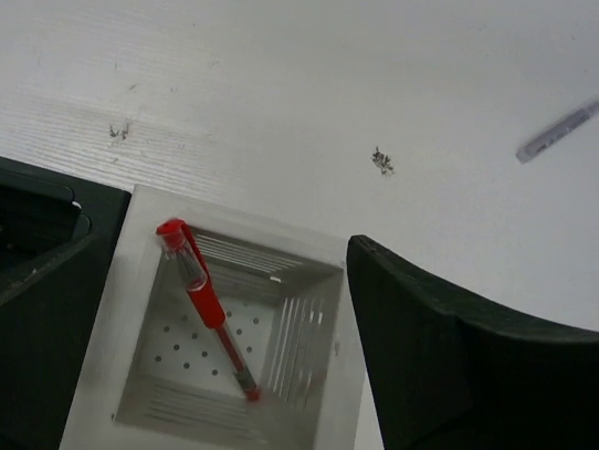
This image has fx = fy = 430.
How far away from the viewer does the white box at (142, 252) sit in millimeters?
164 millimetres
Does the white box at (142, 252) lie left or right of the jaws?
left
